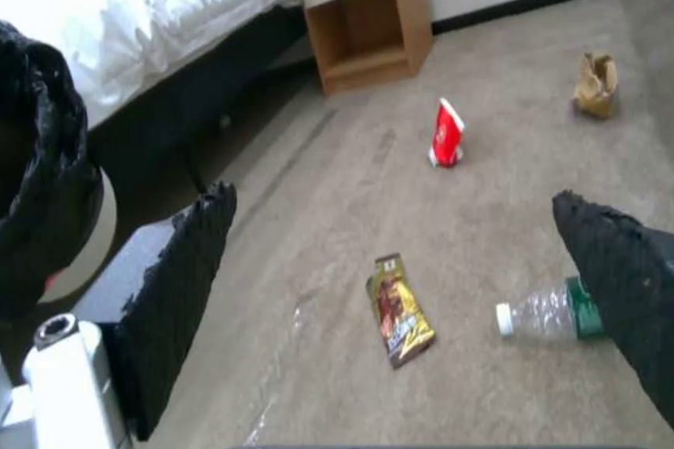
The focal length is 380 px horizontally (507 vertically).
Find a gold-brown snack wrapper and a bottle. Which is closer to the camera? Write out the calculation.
Gold-brown snack wrapper: pixel (406, 330), depth ≈ 59.5 cm
Bottle: pixel (563, 313), depth ≈ 49.2 cm
Depths: 49.2 < 59.5
Closer to the camera: bottle
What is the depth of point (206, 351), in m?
0.73
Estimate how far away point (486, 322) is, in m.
0.57
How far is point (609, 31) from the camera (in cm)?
116.2
